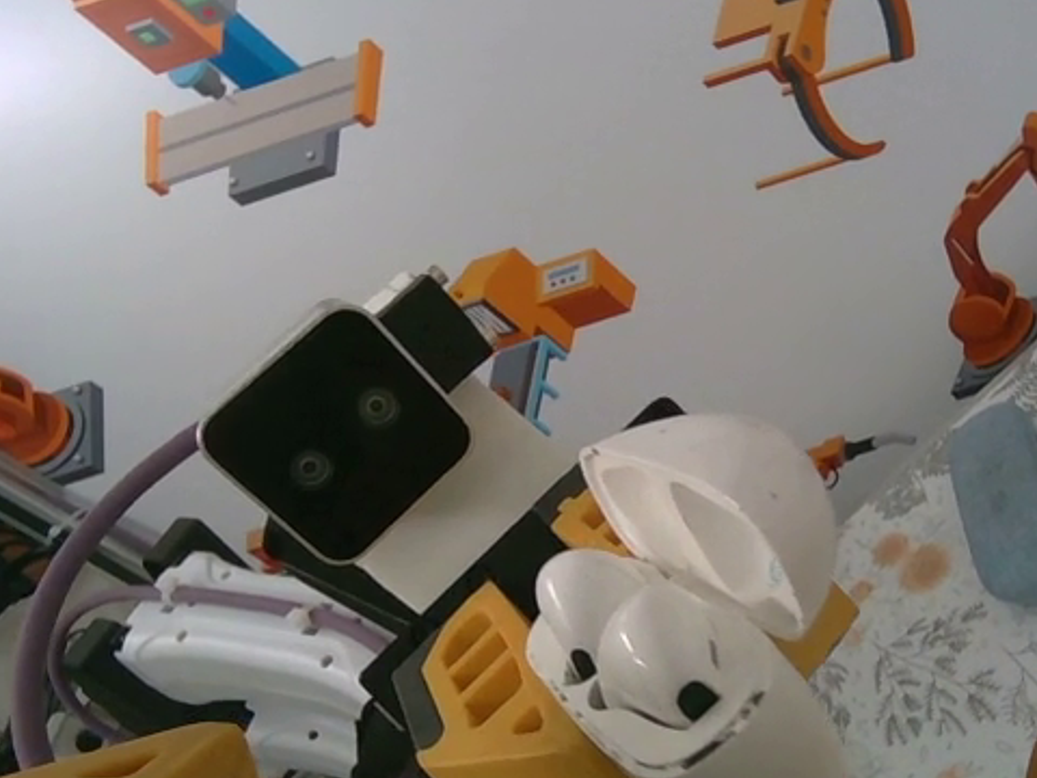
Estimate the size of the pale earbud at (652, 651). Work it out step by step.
True span ≈ 1.5 cm
Edges: (617, 609), (705, 713)
Span in the image = sqrt((705 - 617)^2 + (713 - 609)^2) = 136 px
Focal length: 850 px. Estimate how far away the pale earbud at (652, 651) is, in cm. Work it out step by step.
Distance = focal length * true span / span in the image = 850 * 1.5 / 136 = 9.4 cm
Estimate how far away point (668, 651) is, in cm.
9.1
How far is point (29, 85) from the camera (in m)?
0.562
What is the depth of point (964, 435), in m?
0.594
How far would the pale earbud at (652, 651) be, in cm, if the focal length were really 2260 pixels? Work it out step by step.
Distance = focal length * true span / span in the image = 2260 * 1.5 / 136 = 24.9 cm
